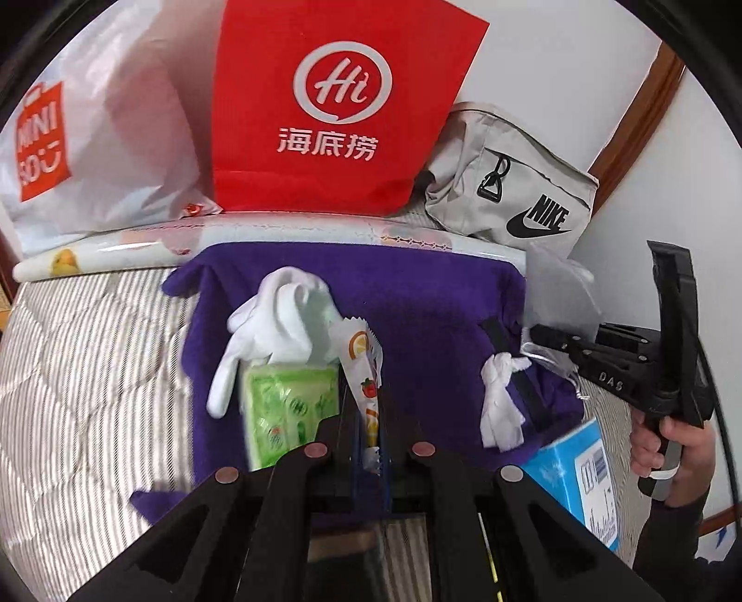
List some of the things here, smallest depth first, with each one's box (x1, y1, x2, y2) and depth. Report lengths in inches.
1. green plastic packet: [239, 364, 339, 470]; 5.4 in
2. white glove: [207, 267, 341, 419]; 6.4 in
3. black strap: [480, 317, 551, 431]; 9.5 in
4. purple towel: [162, 243, 583, 483]; 10.6 in

